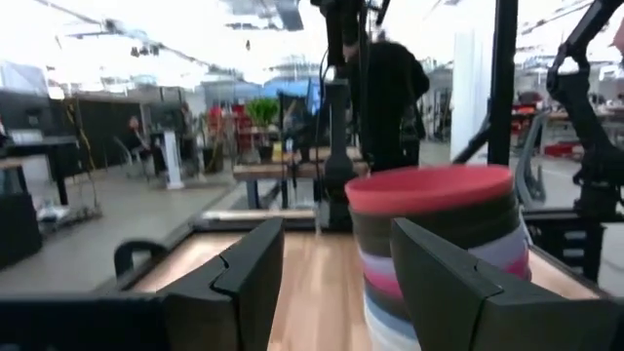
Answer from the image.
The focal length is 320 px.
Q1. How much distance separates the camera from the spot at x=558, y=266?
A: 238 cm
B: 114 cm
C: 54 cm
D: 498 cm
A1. C

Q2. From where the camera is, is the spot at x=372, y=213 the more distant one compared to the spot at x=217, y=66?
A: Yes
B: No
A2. B

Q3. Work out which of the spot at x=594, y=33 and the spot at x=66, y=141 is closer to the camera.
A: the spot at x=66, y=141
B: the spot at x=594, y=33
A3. B

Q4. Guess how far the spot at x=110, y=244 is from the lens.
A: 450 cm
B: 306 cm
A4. B

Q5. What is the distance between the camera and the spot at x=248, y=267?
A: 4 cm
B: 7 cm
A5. B

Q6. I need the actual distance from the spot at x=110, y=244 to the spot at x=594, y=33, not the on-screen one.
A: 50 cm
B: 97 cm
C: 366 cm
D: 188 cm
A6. C

